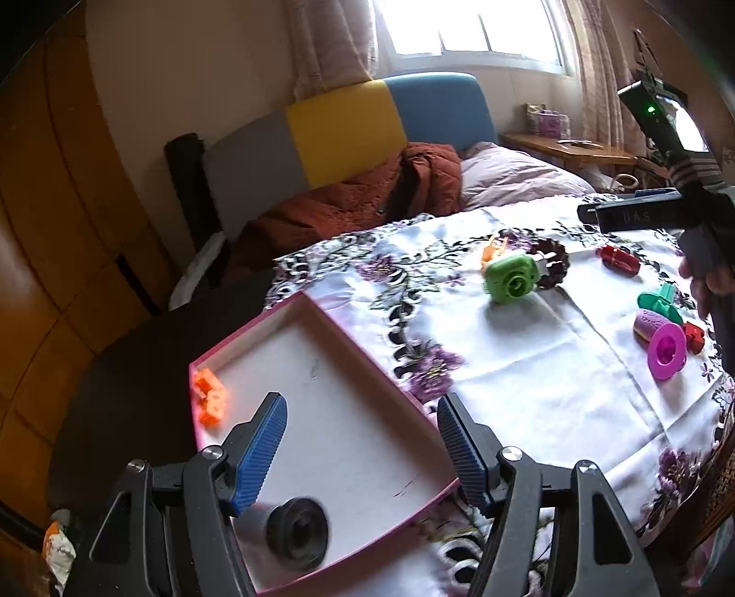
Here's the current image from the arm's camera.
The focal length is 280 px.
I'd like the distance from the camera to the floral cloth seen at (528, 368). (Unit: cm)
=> It's about 23.1 centimeters away.
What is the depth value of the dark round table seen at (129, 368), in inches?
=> It's roughly 17.7 inches from the lens.
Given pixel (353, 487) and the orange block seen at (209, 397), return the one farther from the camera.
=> The orange block seen at (209, 397) is the more distant one.
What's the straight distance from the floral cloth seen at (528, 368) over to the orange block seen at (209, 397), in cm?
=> approx 33.8 centimeters
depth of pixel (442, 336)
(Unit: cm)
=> I'd estimate 28.8 centimeters.
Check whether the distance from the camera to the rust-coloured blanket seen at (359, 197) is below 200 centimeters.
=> yes
